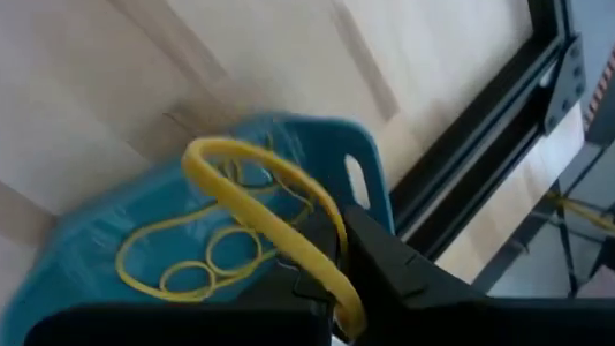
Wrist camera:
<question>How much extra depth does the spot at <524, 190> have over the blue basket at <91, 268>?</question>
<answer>19.0 centimetres.</answer>
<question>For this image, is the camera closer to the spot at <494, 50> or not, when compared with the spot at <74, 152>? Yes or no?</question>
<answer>No.</answer>
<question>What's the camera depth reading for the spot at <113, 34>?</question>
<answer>15.3 centimetres.</answer>
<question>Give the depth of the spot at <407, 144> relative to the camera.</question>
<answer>26.5 centimetres.</answer>
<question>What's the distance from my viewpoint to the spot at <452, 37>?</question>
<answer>25.1 centimetres.</answer>
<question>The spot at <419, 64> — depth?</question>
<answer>24.5 centimetres.</answer>
